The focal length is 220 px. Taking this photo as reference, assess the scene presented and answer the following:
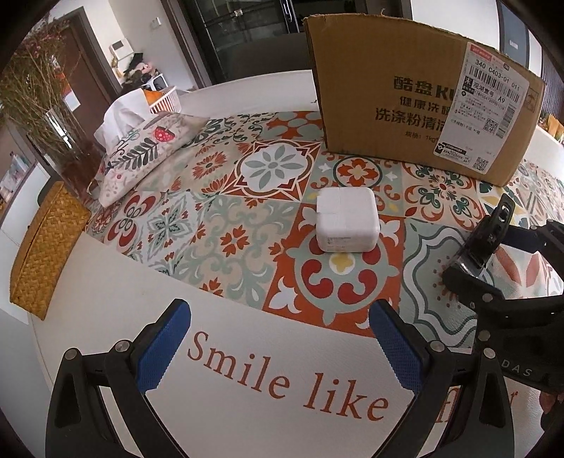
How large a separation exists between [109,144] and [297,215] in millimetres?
336

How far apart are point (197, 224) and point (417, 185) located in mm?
228

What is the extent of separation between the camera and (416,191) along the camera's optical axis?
0.175 m

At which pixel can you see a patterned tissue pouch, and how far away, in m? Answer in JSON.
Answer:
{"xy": [141, 152], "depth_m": 0.274}

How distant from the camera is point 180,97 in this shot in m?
0.609

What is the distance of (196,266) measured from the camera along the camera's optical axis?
0.607 ft

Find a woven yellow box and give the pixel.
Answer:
(42, 247)

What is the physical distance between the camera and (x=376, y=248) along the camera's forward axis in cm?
15.6

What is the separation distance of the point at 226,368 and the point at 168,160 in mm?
326

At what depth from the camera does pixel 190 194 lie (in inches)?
9.52

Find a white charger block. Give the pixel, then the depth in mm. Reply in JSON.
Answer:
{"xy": [347, 220], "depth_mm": 141}

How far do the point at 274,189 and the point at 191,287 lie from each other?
0.403ft

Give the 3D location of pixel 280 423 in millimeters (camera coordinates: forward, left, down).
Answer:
(104, 0, 120)

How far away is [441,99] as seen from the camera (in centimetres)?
11.6

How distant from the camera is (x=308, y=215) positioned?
0.187m

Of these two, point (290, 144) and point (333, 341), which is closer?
point (333, 341)

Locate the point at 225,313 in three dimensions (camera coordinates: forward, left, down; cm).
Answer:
(15.6, 4.1, 5.6)

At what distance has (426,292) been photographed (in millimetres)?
127

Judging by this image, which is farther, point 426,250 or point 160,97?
point 160,97

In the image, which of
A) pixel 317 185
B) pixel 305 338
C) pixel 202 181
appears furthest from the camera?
pixel 202 181
